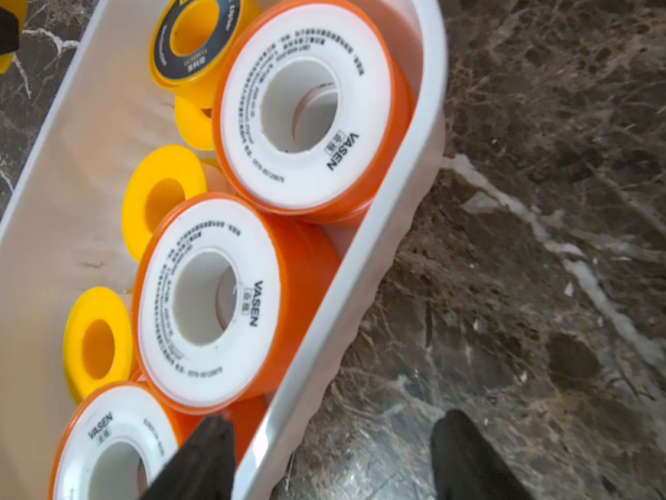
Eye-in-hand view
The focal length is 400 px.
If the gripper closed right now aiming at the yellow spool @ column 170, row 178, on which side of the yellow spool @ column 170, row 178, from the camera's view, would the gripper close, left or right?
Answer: right
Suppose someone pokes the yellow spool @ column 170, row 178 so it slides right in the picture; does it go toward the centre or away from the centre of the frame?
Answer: toward the centre
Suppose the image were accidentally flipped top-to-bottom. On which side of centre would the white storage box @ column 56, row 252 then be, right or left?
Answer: left
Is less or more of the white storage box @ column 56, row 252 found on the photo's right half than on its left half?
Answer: less
